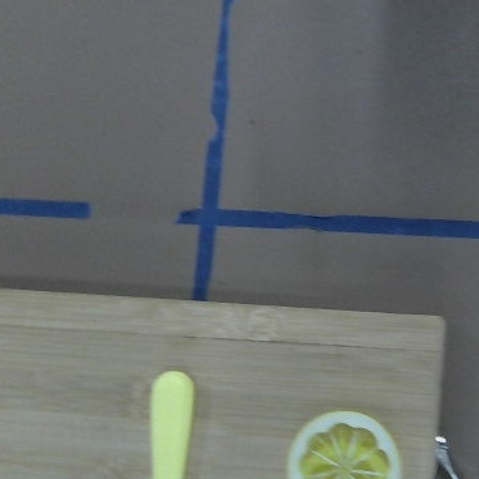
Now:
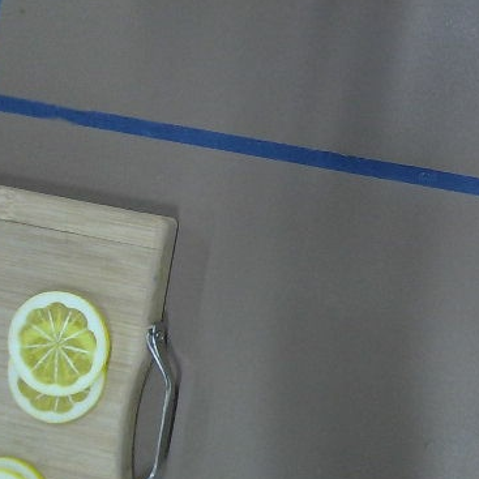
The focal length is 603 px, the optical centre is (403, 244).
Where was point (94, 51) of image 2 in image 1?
[334, 154]
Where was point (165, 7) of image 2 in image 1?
[404, 101]
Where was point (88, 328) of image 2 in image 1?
[378, 447]
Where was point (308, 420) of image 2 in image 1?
out of view
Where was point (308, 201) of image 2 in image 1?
out of view
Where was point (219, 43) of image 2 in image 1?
[466, 131]
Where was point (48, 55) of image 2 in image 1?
[285, 163]
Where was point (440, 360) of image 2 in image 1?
out of view
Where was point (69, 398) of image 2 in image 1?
out of view
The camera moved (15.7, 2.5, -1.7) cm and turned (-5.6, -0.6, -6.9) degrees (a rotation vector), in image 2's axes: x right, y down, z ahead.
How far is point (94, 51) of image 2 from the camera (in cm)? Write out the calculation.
In image 1: (334, 154)
Lens distortion: small
With the camera's turn undone = (334, 154) rotated by (5.6, 0.6, 6.9) degrees = (354, 85)
Disparity in x = 354 - 94 = 260 px
Pixels from centre = 354 - 403 = -49 px
Depth = (focal length · move right - pixels from centre · move ahead) / disparity = (603 · 15.7 - (-49) · (-1.7)) / 260 = (9467.1 - 83.3) / 260 = 9383.8 / 260 = 36.1 cm
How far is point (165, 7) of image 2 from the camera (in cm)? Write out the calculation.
In image 1: (404, 101)
Lens distortion: small
With the camera's turn undone = (404, 101) rotated by (5.6, 0.6, 6.9) degrees = (432, 39)
Disparity in x = 432 - 165 = 267 px
Pixels from centre = 432 - 403 = 29 px
Depth = (focal length · move right - pixels from centre · move ahead) / disparity = (603 · 15.7 - 29 · (-1.7)) / 267 = (9467.1 - (-49.3)) / 267 = 9516.4 / 267 = 35.6 cm
